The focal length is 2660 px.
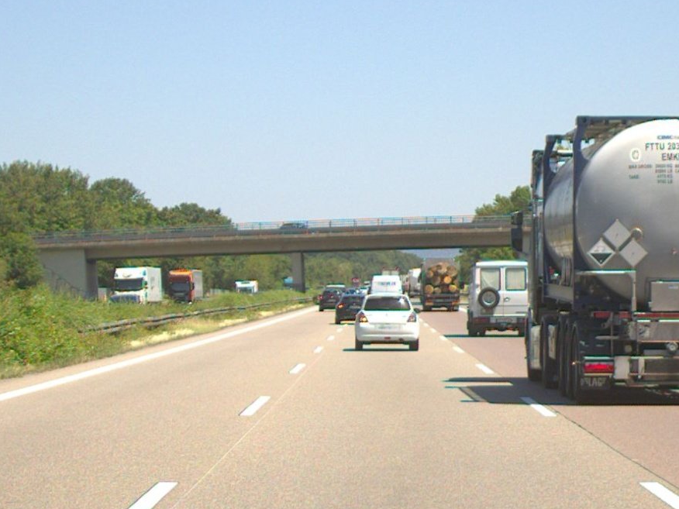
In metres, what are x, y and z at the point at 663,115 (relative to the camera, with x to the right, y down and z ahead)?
(4.32, -1.85, 35.46)

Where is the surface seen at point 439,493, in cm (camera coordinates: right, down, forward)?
(75, 177, 1972)

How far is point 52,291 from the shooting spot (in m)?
59.5

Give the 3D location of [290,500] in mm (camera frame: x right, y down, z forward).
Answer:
(-355, 1765, 19205)

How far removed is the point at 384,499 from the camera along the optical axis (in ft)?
63.3

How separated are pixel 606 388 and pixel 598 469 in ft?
41.6

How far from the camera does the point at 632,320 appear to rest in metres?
34.9

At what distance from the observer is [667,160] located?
34.5 metres

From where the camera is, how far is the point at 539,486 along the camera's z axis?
808 inches

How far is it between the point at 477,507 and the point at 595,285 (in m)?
18.9

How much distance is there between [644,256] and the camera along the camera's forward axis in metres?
34.6

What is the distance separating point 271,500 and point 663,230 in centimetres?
1609

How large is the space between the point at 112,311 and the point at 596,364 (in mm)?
34405

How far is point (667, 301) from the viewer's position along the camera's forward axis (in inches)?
1361

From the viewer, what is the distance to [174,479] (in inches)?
823

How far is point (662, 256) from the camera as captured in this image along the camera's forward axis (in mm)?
34485

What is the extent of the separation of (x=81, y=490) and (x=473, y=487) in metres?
2.98
